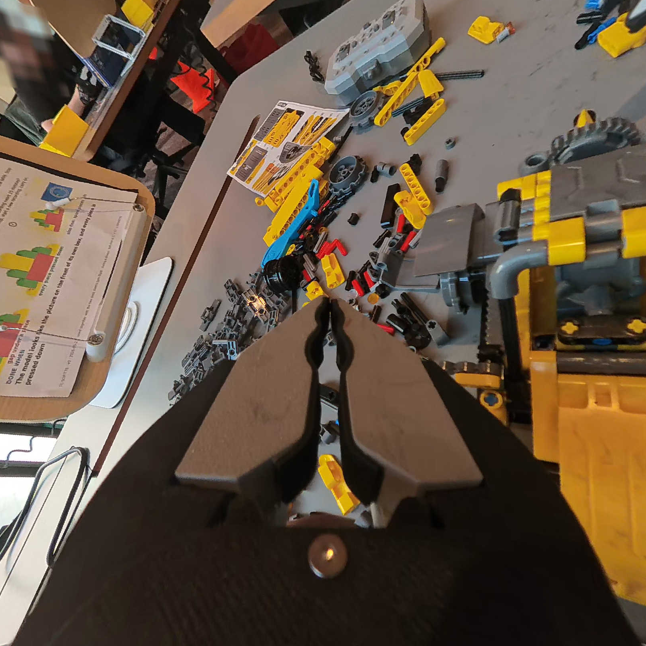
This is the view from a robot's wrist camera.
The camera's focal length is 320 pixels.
Operator: Which is at a greater distance from the camera, point (x=349, y=407) or point (x=622, y=109)?
Robot: Point (x=622, y=109) is the farther one.
Operator: Tell me the distance from the camera to point (x=602, y=273).
Robot: Roughly 0.114 m.
Operator: Would you say point (x=457, y=246) lies more than 0.07 m from where the camera is?
Robot: Yes.
Operator: Can you estimate how far point (x=298, y=408) is from point (x=602, y=273)?
Robot: They're about 0.120 m apart.
Operator: Say the depth of point (x=437, y=437).
Robot: 0.072 m, roughly.
Operator: Which would the camera see as farther away: point (x=298, y=408) or point (x=199, y=14)?
Robot: Point (x=199, y=14) is farther.
